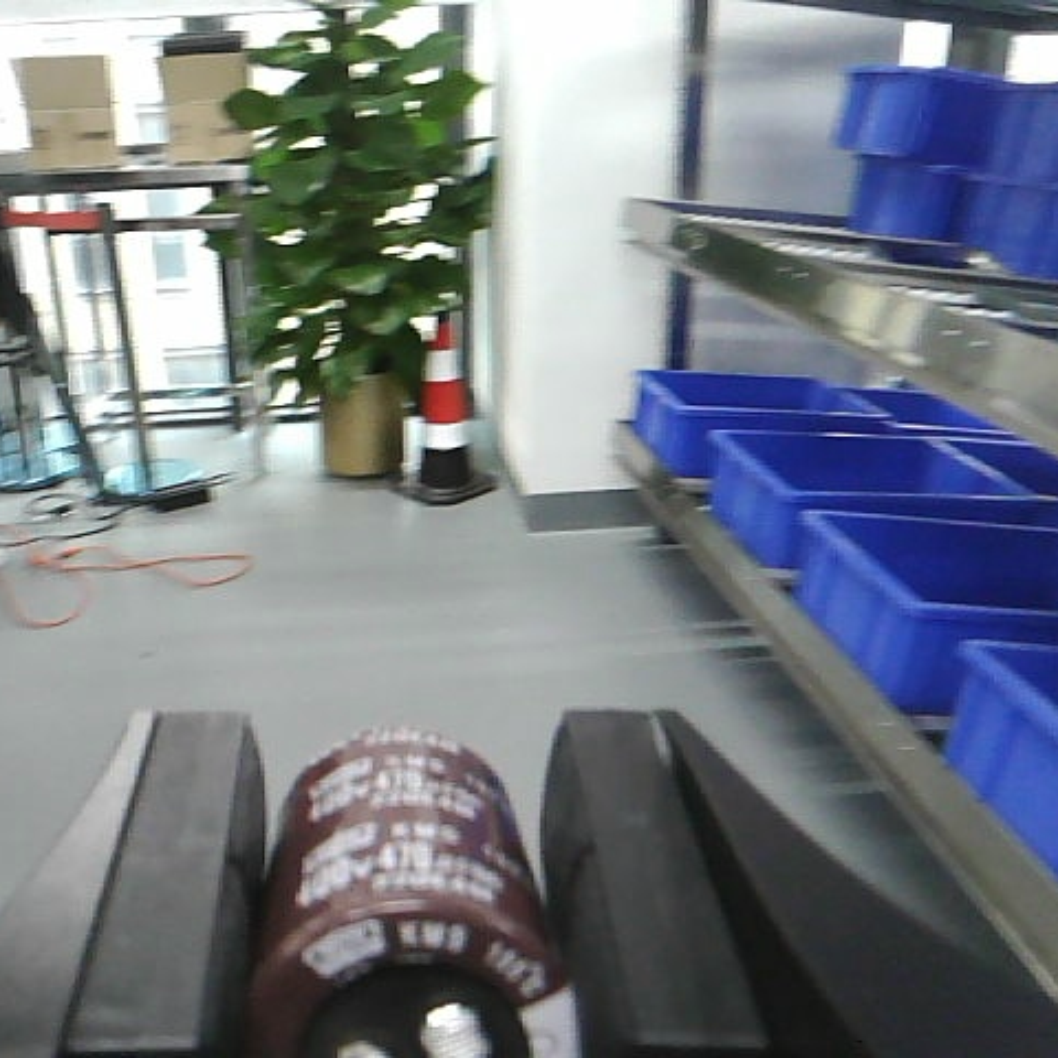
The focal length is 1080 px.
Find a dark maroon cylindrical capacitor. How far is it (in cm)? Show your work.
Location: (406, 946)
Edge pixels: (267, 892), (536, 892)
Size in the image = 536 − 267 = 269 px
Physical size ≈ 2.4 cm
Distance = focal length × physical size ÷ size in the image = 1080 × 2.4 ÷ 269 = 9.6 cm
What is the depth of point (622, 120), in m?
2.617
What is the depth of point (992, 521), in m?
1.902
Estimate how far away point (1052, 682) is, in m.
1.374
